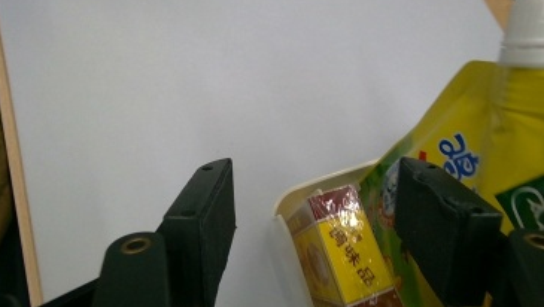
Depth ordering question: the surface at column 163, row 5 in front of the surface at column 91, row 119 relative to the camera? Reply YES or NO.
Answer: NO
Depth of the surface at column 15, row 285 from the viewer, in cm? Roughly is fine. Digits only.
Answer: 29
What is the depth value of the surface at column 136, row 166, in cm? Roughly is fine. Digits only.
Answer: 26
